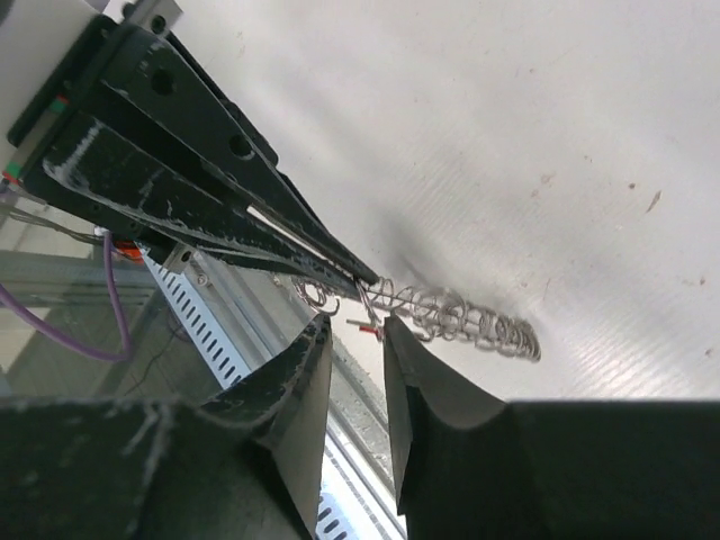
**Question:** Give me the range from the camera to pixel (275, 383). [mm] A rough figure will do. Spell it out.
**Answer:** Eighty-eight millimetres.

**Question:** Pixel (435, 515) is how far from pixel (592, 82)? [mm] A rough figure will do. Spell it out.
**Answer:** Three hundred twenty-seven millimetres.

**Question:** Pixel (397, 358) or pixel (269, 244): which one is farther away from the camera?
**Answer:** Pixel (269, 244).

**Question:** Compute the depth difference, pixel (380, 393) minus pixel (435, 515). [mm] A rough figure will do. Spell it out.
**Answer:** Two hundred eighty-nine millimetres.

**Question:** Estimate how far from the lens pixel (392, 197) is. [mm] A rough figure will do. Spell it out.
**Answer:** Three hundred sixty millimetres.

**Question:** If I'm looking through this camera, how far away is pixel (592, 82)? [mm] A rough figure will do. Spell it out.
**Answer:** Three hundred two millimetres.

**Question:** how far pixel (380, 393) from pixel (392, 197)
[mm] A rough figure will do. Spell it out.
**Answer:** One hundred sixty millimetres.

